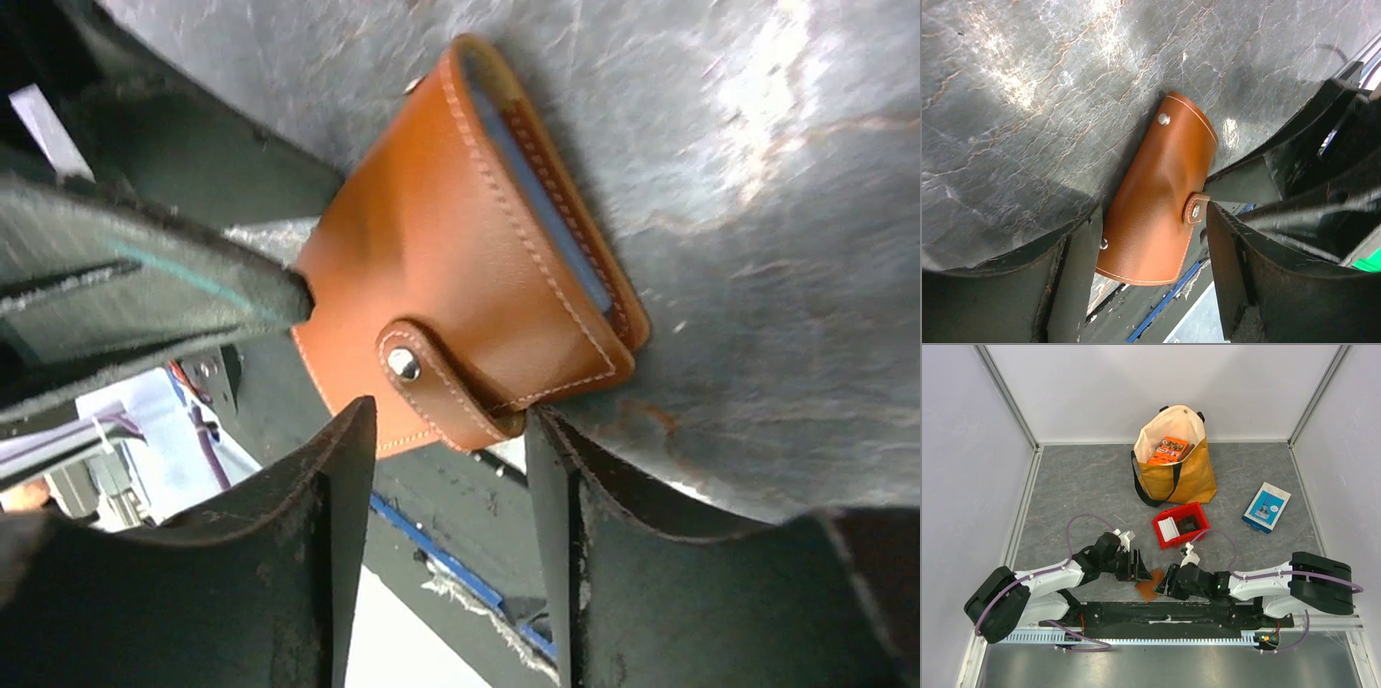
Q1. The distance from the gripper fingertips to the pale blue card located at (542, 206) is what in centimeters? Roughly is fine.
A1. 6

